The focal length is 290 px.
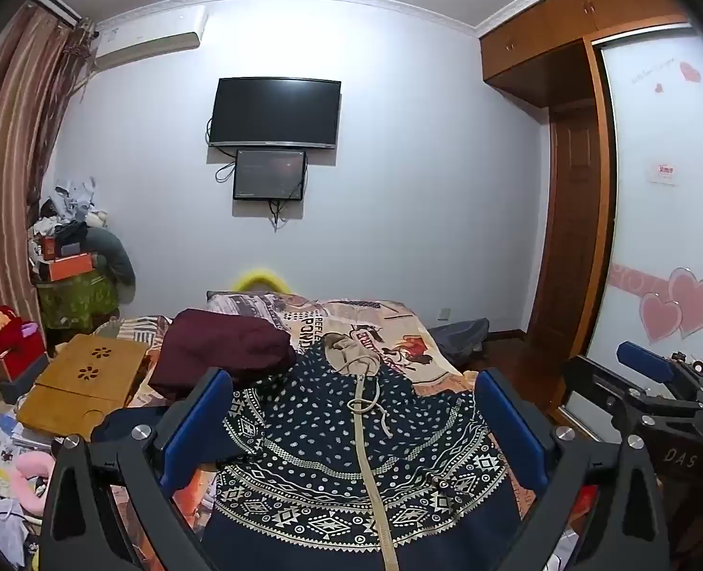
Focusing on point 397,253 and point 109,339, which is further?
point 397,253

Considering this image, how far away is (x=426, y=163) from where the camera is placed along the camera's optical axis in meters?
1.716

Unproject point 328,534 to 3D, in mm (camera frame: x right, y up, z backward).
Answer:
(-27, -284, -241)

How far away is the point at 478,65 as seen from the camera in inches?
62.36

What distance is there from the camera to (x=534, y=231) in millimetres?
2045

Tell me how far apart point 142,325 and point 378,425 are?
1048 mm

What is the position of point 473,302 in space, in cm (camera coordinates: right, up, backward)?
(92.5, -12.8, -206.9)

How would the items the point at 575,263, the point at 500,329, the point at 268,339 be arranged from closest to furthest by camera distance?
the point at 268,339
the point at 575,263
the point at 500,329

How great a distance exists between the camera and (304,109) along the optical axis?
141.8cm

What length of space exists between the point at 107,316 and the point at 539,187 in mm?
3308

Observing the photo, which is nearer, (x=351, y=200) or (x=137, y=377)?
(x=137, y=377)

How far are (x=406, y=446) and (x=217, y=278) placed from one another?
1.526m

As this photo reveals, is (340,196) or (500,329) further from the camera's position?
(500,329)

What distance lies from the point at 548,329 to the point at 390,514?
7.311ft

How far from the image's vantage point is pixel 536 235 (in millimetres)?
2060

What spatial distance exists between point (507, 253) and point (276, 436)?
2140 mm

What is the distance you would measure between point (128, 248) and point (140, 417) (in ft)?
4.993

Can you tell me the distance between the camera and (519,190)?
191.9cm

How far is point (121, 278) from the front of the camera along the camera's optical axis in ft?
4.565

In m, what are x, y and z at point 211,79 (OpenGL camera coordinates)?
(-0.845, 1.246, -1.285)

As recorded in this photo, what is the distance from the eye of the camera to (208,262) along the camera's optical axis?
5.201 feet

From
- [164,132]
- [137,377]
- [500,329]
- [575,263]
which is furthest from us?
[500,329]

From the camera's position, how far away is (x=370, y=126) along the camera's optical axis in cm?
157.9
